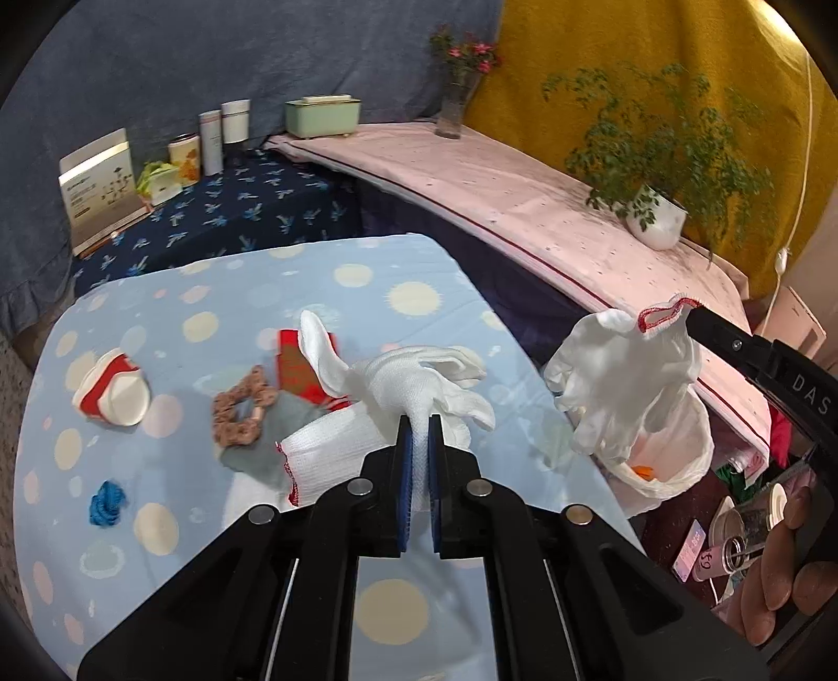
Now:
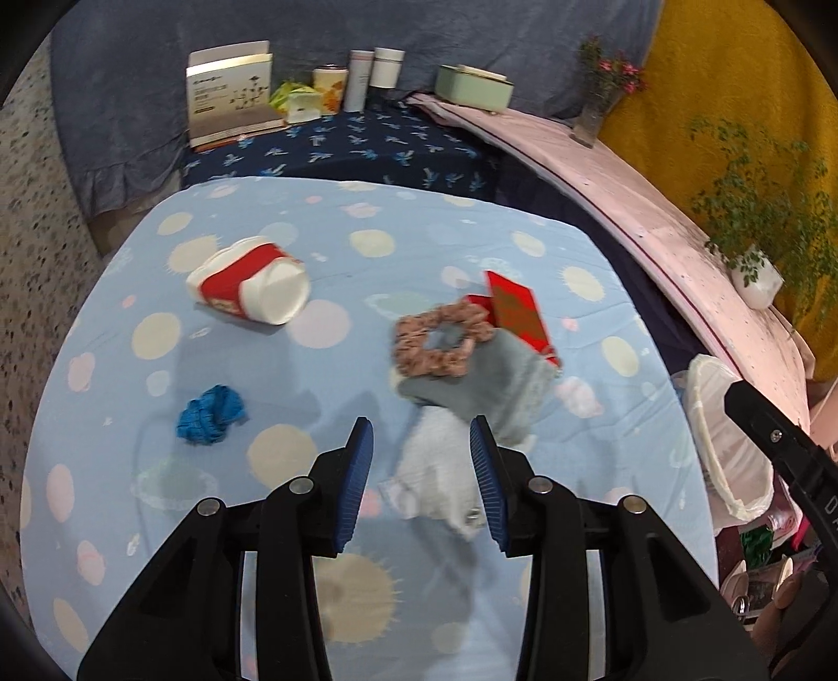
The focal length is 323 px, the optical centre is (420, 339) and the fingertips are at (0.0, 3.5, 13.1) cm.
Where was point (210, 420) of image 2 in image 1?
[103, 509]
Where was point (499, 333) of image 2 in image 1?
[280, 396]
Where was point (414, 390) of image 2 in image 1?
[226, 459]
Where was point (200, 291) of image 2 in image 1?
[81, 410]
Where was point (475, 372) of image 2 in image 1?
[268, 435]
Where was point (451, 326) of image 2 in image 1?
[249, 395]
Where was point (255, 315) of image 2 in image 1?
[116, 422]
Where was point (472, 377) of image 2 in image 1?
[265, 441]
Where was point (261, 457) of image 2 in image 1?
[141, 530]
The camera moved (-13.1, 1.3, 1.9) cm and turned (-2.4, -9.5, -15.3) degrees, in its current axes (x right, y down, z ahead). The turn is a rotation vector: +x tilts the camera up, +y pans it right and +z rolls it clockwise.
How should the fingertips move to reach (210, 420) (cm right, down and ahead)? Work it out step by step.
Match in image 1: (103, 509)
Lens distortion: too large to triangulate
Estimated depth ≈ 16.2 cm
Right of the camera ≈ -12.8 cm
Down from the camera ≈ 4.9 cm
From the fingertips = (right, down, depth) - fingertips = (-12.8, 4.9, 16.2) - (0.0, 3.5, 13.1) = (-12.8, 1.4, 3.1) cm
Between the fingers? no
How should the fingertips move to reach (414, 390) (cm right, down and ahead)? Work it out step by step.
Match in image 1: (226, 459)
Lens distortion: too large to triangulate
Estimated depth ≈ 22.1 cm
Right of the camera = (x - centre x) × depth / focal length = (414 - 420) × 22.1 / 323 = -0.4 cm
Down from the camera = (y - centre y) × depth / focal length = (390 - 339) × 22.1 / 323 = 3.5 cm
From the fingertips = (right, down, depth) - fingertips = (-0.4, 3.5, 22.1) - (0.0, 3.5, 13.1) = (-0.4, 0.0, 9.0) cm
Between the fingers? no
